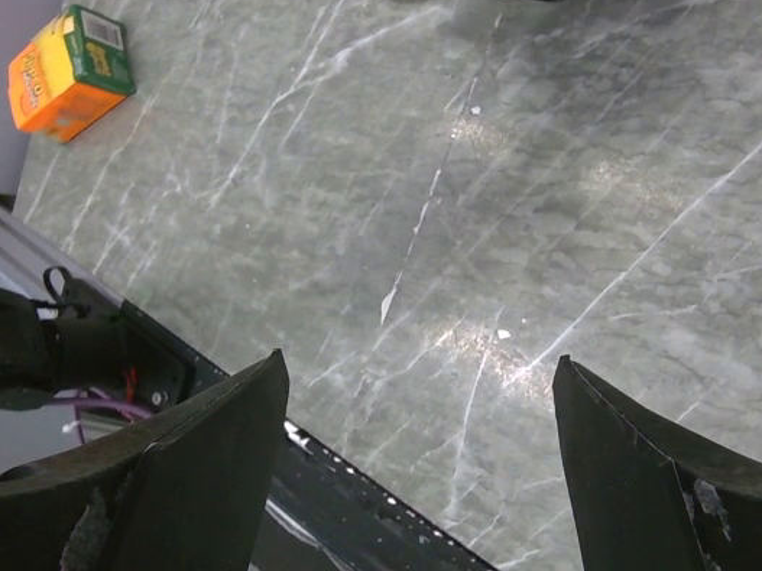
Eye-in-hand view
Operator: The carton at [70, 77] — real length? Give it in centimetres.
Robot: 13.5 centimeters
